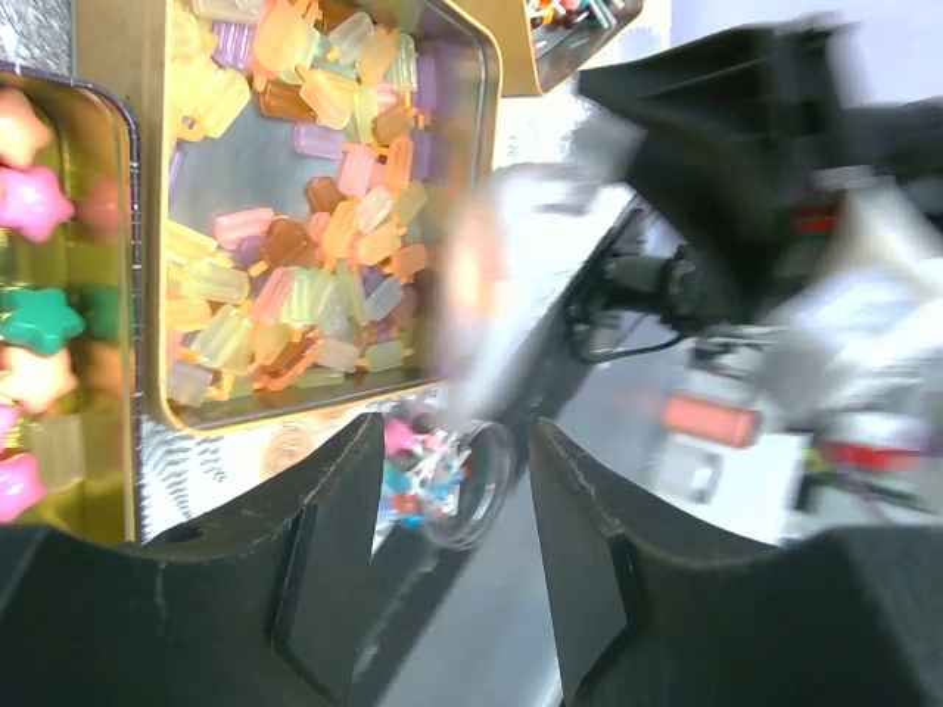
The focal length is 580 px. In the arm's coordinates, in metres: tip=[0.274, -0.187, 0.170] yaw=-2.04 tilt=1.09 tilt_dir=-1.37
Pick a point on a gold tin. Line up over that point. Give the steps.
Gold tin: pixel (123, 37)
Spot straight below the gripper: (176, 349)
Error right in the picture ≈ -0.008 m
Error up in the picture ≈ 0.104 m
Picture right, in the arm's axes = (cos(yaw), sin(yaw)) = (cos(-2.04), sin(-2.04)) = (-0.452, -0.892)
Picture up, in the arm's axes = (-sin(yaw), cos(yaw)) = (0.892, -0.452)
Move = error right · picture right + error up · picture up = -0.008 · (-0.452, -0.892) + 0.104 · (0.892, -0.452) = (0.096, -0.040) m
New position = tip + move = (0.274, -0.187) + (0.096, -0.040) = (0.370, -0.227) m
Distance to move = √(0.096² + (-0.040)²) = 0.104 m
Lined up to begin with (within 0.02 m)? 0.104 ≥ 0.02, so no
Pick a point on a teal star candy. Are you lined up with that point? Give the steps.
Teal star candy: pixel (37, 323)
Spot straight below the gripper: (176, 349)
Error right in the picture ≈ -0.042 m
Error up in the picture ≈ 0.018 m
Picture right, in the arm's axes = (cos(yaw), sin(yaw)) = (cos(-2.04), sin(-2.04)) = (-0.452, -0.892)
Picture up, in the arm's axes = (-sin(yaw), cos(yaw)) = (0.892, -0.452)
Move = error right · picture right + error up · picture up = -0.042 · (-0.452, -0.892) + 0.018 · (0.892, -0.452) = (0.035, 0.029) m
New position = tip + move = (0.274, -0.187) + (0.035, 0.029) = (0.309, -0.158) m
Distance to move = √(0.035² + 0.029²) = 0.045 m
Lined up (within 0.02 m)? 0.045 ≥ 0.02, so no
